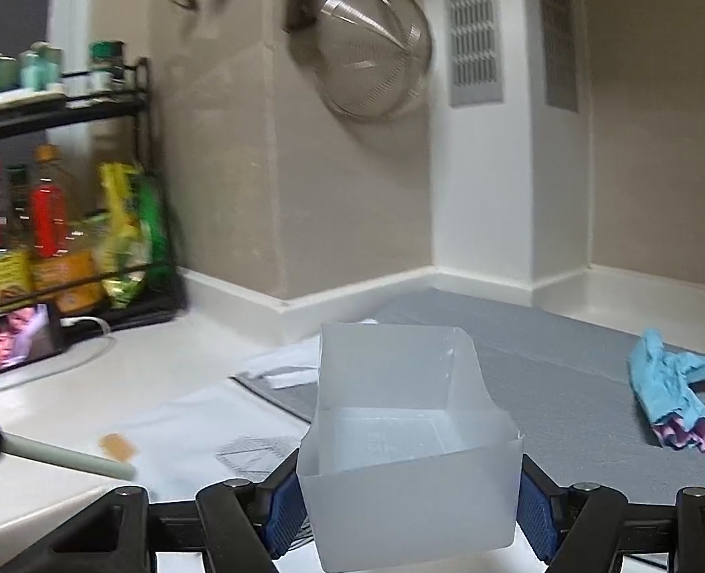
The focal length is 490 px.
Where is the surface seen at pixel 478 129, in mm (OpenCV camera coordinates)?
(141, -184, 537)

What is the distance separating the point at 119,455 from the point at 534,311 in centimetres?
42.5

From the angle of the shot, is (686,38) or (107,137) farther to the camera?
(107,137)

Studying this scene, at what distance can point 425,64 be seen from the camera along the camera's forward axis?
1.687ft

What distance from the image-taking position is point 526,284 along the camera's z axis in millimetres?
530

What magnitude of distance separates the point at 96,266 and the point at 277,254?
1.118 feet

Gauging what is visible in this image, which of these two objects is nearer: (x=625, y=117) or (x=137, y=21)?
(x=625, y=117)

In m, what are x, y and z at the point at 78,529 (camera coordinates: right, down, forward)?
(-0.050, 0.041, 0.070)

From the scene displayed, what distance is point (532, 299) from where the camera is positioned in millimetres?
522

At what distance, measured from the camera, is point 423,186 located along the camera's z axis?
595mm

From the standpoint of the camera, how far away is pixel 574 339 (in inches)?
17.30

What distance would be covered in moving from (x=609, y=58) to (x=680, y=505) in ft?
2.018

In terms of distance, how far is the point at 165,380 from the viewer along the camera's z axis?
1.523 feet

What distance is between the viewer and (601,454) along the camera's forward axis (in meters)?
0.276

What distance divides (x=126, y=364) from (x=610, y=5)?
733mm

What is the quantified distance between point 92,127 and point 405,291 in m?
0.644

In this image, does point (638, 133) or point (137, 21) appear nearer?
point (638, 133)

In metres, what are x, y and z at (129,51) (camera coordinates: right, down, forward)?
(-0.412, -0.432, 0.761)

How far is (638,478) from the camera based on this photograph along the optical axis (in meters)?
0.245

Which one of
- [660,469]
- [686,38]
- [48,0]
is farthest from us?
[48,0]

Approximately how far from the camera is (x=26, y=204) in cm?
60.3

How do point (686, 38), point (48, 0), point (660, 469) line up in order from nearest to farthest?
point (660, 469), point (686, 38), point (48, 0)

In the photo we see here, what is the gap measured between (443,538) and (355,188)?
46.9 cm
